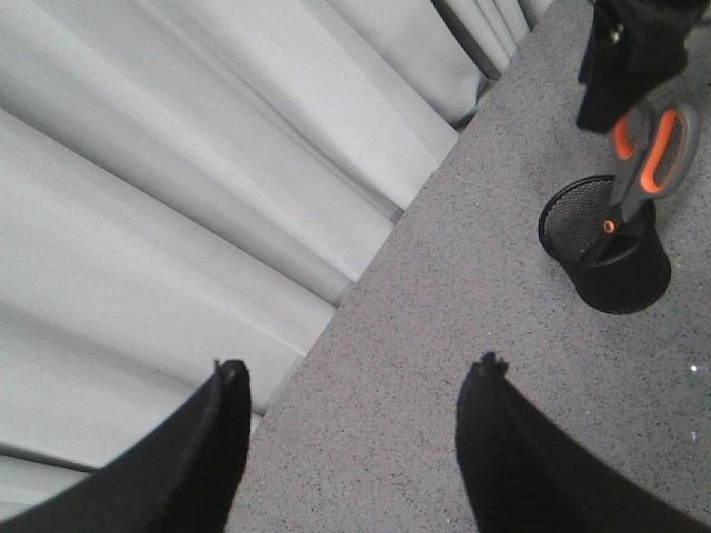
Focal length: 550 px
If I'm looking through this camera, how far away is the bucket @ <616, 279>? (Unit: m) about 0.441 m
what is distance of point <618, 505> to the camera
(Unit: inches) about 2.6 in
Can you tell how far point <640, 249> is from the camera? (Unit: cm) about 42.3 cm
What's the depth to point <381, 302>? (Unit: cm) about 65.5 cm
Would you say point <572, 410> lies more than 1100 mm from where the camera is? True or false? false
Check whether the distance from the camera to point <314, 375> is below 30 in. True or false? true
